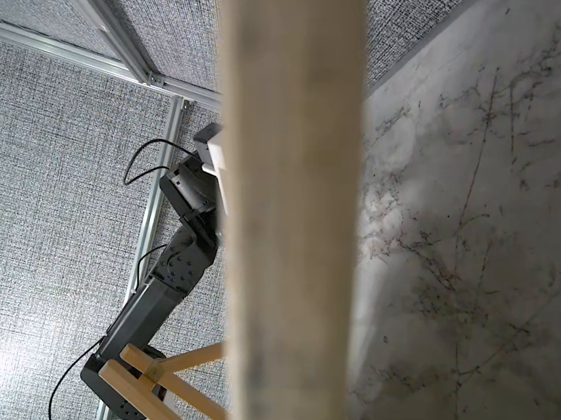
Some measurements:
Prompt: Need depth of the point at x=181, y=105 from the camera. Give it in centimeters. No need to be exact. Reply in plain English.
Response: 98 cm, roughly.

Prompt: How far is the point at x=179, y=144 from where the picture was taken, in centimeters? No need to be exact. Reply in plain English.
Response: It's 98 cm away.

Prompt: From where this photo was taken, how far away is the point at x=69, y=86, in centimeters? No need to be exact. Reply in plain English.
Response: 97 cm.

